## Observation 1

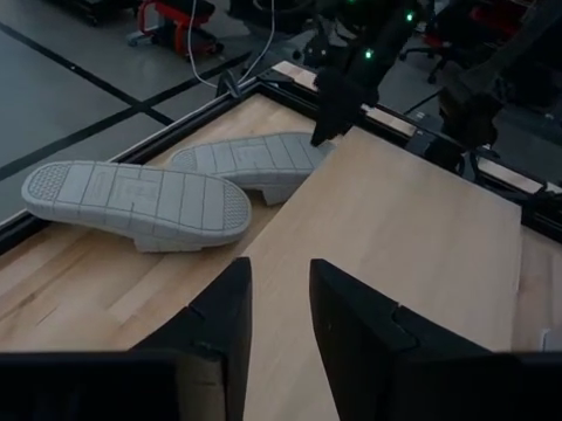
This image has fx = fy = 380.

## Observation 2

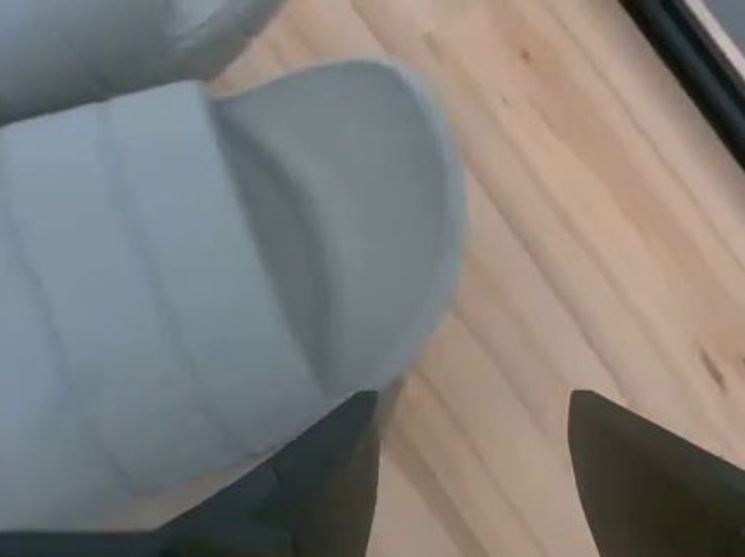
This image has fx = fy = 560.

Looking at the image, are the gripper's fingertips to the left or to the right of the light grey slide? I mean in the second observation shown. right
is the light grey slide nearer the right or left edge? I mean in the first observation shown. left
